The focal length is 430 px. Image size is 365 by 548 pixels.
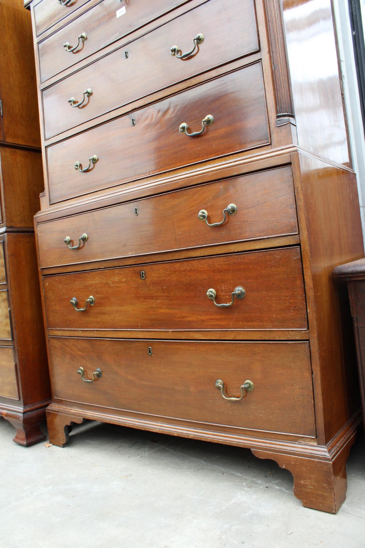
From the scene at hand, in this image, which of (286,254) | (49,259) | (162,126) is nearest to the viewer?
(286,254)

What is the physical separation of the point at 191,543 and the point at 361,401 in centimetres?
60

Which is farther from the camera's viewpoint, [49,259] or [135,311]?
[49,259]

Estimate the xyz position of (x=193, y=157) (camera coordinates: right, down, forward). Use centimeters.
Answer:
(3, -37, 134)

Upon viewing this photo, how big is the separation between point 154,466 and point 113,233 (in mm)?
833

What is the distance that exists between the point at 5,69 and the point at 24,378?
1422mm

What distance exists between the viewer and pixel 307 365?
1123 mm

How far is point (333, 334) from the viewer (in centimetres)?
121

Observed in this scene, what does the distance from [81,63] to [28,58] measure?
0.60 metres

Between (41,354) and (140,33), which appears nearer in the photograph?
(140,33)

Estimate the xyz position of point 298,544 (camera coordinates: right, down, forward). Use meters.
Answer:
(0.27, 0.63, 0.99)

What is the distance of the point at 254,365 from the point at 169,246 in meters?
0.45

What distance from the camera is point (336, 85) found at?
62.1 inches

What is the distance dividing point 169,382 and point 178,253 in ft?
1.42

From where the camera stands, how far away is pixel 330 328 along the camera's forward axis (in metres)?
1.19

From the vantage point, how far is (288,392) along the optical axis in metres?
1.16

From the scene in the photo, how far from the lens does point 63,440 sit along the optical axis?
177 cm

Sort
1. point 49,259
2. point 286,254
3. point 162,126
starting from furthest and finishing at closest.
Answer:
point 49,259 > point 162,126 > point 286,254

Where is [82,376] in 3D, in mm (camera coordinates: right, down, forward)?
(-394, 403, 1671)

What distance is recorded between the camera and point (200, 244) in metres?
1.29

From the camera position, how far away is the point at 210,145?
1301 millimetres

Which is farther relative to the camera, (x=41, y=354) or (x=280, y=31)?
(x=41, y=354)

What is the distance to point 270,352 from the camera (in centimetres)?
119
